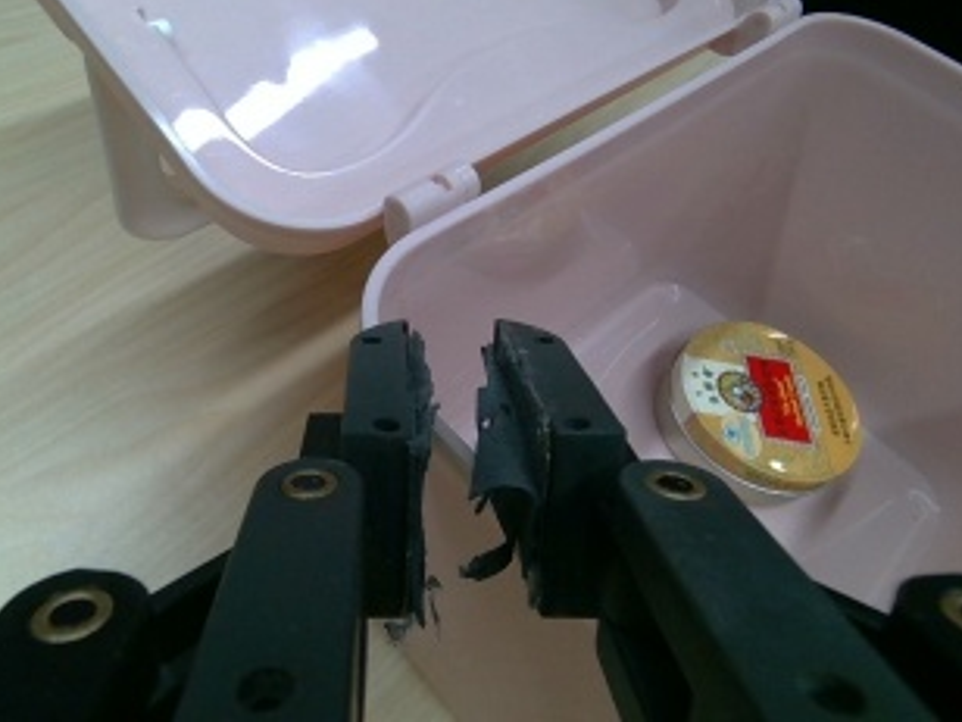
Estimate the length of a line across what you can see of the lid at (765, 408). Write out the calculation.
Actual size ≈ 6.9 cm
Opposite edges: (672, 370), (860, 447)
Size in pixels = √((860 - 672)² + (447 - 370)²) = 203 px
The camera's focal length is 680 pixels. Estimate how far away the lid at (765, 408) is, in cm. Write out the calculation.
Depth = focal length × actual size / size in pixels = 680 × 6.9 / 203 = 23.1 cm
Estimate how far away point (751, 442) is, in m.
0.233
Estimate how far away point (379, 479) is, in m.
0.077
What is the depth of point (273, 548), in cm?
6.1
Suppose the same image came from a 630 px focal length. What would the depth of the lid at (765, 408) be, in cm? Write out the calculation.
Depth = focal length × actual size / size in pixels = 630 × 6.9 / 203 = 21.4 cm
